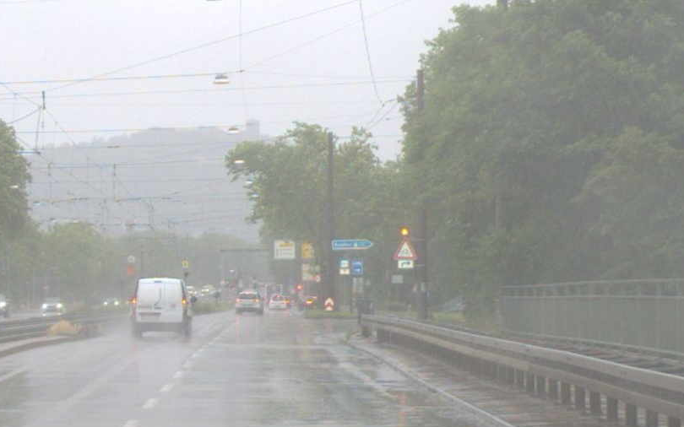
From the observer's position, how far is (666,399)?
22.5m

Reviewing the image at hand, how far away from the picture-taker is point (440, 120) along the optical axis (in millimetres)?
80000

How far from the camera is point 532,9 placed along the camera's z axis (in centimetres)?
7719

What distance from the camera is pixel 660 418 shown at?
25462 mm

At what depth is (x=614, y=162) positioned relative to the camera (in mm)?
74865

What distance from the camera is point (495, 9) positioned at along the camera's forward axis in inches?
3119

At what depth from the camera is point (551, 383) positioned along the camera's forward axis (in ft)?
119

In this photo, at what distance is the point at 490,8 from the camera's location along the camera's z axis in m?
79.2

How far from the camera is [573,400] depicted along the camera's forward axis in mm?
32180
